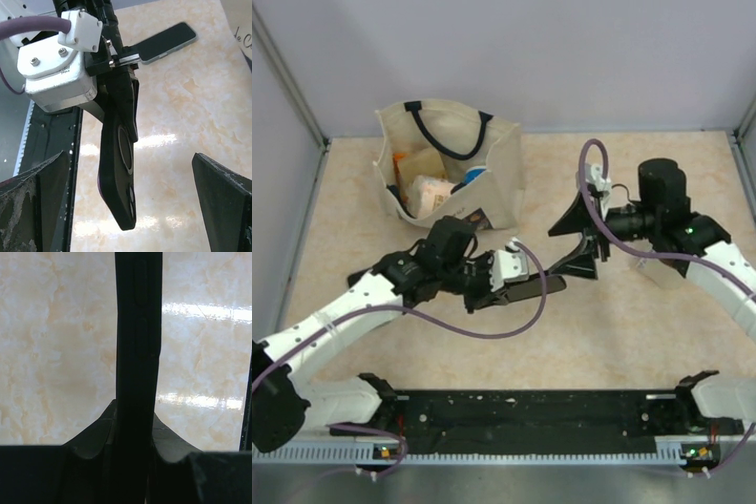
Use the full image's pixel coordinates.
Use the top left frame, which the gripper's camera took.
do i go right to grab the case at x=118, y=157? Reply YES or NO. NO
